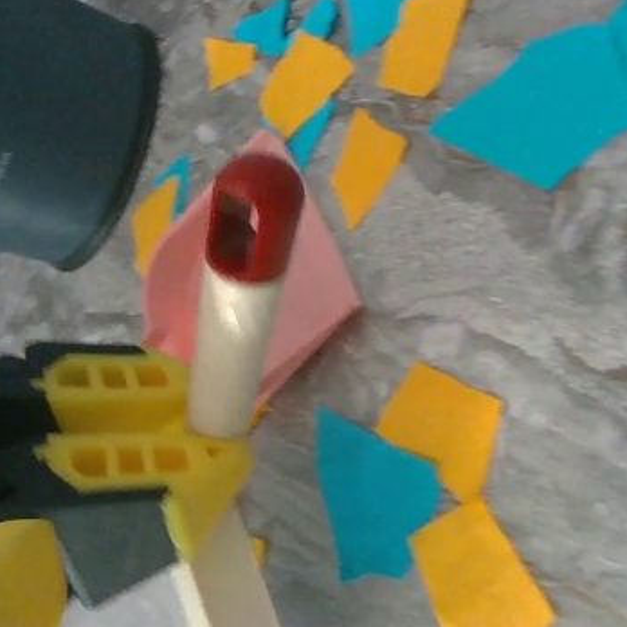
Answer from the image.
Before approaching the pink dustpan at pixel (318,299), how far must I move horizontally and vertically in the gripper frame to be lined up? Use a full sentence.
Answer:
In gripper coordinates, pointing the fingers straight at the pink dustpan at pixel (318,299) calls for a shift of 14 millimetres to the left and 89 millimetres down.
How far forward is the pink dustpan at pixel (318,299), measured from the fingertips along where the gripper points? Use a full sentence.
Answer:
The approach-axis offset between the TCP and the pink dustpan at pixel (318,299) is 250 millimetres.
